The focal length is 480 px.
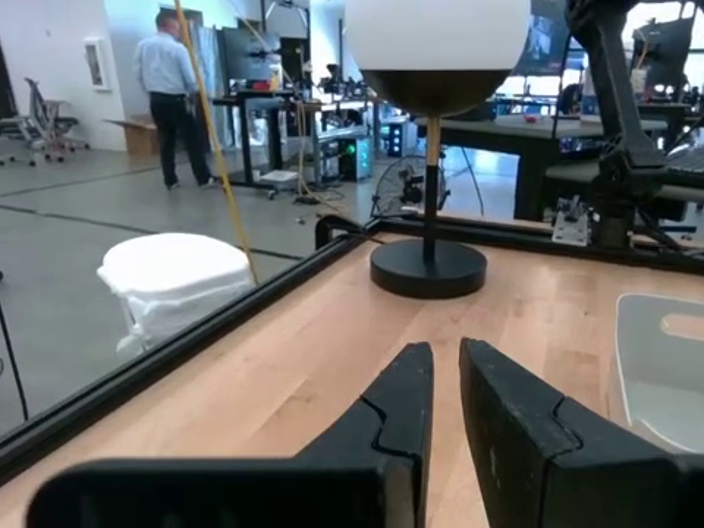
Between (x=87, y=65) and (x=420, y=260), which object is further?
(x=87, y=65)

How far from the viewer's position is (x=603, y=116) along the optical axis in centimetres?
65.5

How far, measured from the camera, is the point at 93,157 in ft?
18.938

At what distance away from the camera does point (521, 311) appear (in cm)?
53.1

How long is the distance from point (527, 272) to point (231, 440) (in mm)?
460

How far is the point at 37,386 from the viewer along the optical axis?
6.032 ft

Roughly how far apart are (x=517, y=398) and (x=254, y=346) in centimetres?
42.4

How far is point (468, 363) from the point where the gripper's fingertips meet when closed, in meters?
0.015

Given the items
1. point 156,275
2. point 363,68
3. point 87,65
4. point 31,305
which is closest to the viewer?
point 363,68

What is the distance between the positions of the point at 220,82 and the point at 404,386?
518.6 centimetres

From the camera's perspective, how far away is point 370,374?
0.426m

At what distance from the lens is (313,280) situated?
628 mm

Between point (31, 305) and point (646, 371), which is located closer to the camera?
point (646, 371)

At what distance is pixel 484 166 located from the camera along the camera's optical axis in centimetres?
380.9

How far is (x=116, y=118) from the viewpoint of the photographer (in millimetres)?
5767

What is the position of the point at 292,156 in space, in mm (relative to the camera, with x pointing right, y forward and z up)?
(-584, 4861, 1081)

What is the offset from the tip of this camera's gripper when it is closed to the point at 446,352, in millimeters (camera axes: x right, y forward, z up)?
(71, 346, -66)

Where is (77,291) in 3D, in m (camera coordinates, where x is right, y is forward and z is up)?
(-1.420, 2.599, -0.142)

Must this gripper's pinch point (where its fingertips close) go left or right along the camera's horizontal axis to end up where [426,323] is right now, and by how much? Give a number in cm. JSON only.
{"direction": "right", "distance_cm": 6.1}

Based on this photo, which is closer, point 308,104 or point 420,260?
point 420,260

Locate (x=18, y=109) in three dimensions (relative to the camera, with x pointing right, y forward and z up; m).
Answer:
(-3.784, 5.781, 1.764)

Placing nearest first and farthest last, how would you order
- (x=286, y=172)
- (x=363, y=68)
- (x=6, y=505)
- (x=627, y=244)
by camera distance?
(x=6, y=505)
(x=363, y=68)
(x=627, y=244)
(x=286, y=172)

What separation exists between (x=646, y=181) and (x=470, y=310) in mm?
332

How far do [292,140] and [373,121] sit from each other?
0.837m

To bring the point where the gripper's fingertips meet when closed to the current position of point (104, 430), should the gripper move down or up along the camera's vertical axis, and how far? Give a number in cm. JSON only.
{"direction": "down", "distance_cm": 10.3}

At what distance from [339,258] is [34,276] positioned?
272.7cm

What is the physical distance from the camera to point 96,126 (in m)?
5.855
